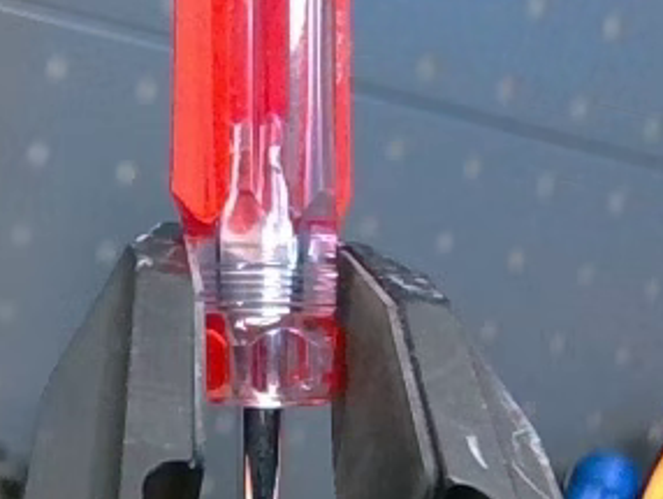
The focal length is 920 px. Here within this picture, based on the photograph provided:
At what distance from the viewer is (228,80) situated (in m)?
0.112

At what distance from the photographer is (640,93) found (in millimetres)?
264

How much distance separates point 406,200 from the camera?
0.260m

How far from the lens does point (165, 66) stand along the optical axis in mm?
232

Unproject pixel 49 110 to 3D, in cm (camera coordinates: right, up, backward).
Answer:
(-7.3, 3.6, -22.9)

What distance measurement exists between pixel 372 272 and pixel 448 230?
155 millimetres

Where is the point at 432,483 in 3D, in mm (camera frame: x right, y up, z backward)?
(9, -21, -85)

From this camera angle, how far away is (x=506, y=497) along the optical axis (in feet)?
0.271

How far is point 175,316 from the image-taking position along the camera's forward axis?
0.101 m

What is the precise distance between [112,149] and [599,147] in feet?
0.442

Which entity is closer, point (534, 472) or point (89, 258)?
point (534, 472)

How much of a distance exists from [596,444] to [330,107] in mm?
221

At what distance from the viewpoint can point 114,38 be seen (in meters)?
0.226

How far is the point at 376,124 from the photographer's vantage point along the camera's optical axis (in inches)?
9.86

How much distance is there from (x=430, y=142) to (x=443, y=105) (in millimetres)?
11

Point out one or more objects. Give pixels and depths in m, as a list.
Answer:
- slim red-handled screwdriver (258, 8): 0.112 m

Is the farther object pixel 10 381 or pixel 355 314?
pixel 10 381
